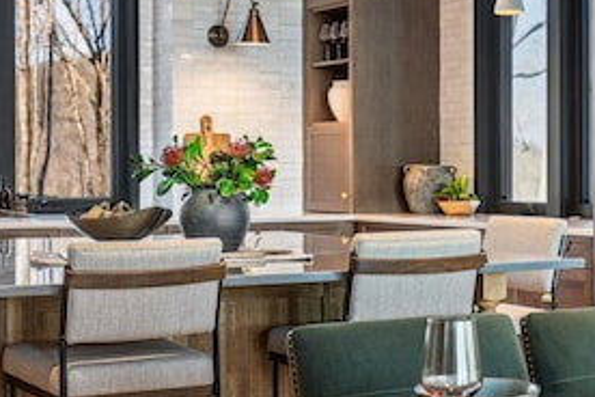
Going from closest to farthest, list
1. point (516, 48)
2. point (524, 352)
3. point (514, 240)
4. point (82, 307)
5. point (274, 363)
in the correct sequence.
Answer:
point (524, 352), point (82, 307), point (274, 363), point (514, 240), point (516, 48)

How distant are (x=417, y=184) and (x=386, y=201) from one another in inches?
8.8

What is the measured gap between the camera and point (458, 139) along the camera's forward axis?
7646 mm

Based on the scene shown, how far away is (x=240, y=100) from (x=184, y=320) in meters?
4.28

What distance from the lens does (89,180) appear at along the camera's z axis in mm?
7747

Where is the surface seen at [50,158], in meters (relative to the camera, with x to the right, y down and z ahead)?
(-1.38, -0.22, 7.65)

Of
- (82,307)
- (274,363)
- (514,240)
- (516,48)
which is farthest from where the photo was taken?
(516,48)

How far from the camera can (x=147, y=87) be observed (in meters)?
7.79

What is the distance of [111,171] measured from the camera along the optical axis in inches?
307

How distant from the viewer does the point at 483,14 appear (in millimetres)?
7494

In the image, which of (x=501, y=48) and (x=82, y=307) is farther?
(x=501, y=48)

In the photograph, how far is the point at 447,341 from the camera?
1.59m

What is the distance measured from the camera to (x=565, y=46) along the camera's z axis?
7.05 m

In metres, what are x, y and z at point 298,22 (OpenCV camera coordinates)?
(0.00, -1.01, 7.96)

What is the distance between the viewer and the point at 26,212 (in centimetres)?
739

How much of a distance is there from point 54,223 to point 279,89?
1688 mm

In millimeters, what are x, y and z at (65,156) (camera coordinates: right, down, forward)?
(-1303, -236, 7682)

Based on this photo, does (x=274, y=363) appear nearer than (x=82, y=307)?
No

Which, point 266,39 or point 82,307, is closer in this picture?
point 82,307

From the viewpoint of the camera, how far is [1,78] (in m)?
7.46

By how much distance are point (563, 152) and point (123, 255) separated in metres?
4.09

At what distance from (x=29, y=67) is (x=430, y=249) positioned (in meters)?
4.23

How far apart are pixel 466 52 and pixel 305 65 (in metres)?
0.98
